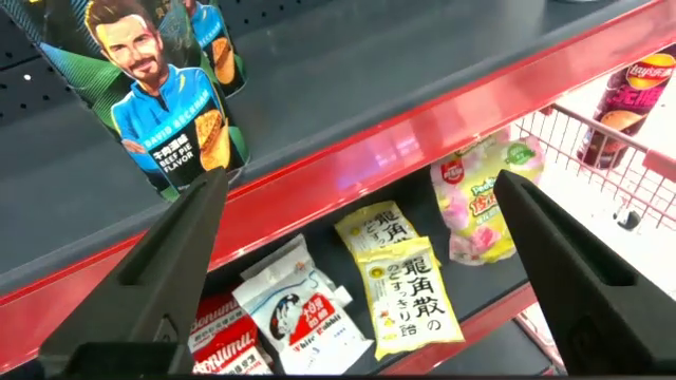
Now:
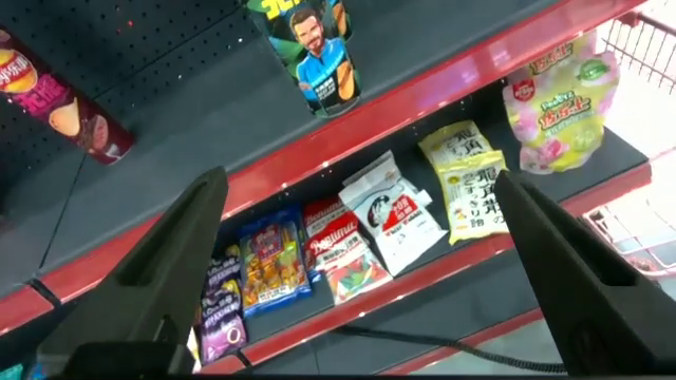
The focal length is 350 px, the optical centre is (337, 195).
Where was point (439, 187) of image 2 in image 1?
[361, 282]
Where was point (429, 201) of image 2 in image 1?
[349, 300]
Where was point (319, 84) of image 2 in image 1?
[161, 146]
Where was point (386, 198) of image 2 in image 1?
[294, 298]
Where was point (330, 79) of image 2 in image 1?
[181, 138]
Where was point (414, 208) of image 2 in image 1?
[330, 311]
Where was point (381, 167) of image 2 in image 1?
[290, 255]
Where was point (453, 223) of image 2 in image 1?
[379, 330]
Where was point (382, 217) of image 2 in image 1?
[290, 325]
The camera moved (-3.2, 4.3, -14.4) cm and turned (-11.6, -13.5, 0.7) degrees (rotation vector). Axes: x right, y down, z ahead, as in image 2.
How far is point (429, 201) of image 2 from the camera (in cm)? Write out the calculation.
Match in image 1: (349, 300)
Lens distortion: small
Without the rotation = (349, 300) rotated by (11.6, 13.5, -0.7) degrees = (433, 228)
Disparity in y = 228 - 201 = 27 px
Pixels from centre = 228 - 195 = 33 px
Depth = (focal length * move down - pixels from centre * move ahead) / disparity = (350 * 4.3 - 33 * (-14.4)) / 27 = (1505 - (-475.2)) / 27 = 1980.2 / 27 = 73.3 cm
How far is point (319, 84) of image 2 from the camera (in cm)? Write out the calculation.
Match in image 1: (161, 146)
Lens distortion: small
Without the rotation = (161, 146) rotated by (11.6, 13.5, -0.7) degrees = (249, 80)
Disparity in x = 249 - 319 = -70 px
Pixels from centre = 249 - 337 = -88 px
Depth = (focal length * move right - pixels from centre * move ahead) / disparity = (350 * (-3.2) - (-88) * (-14.4)) / (-70) = (-1120 - 1267.2) / (-70) = -2387.2 / (-70) = 34.1 cm
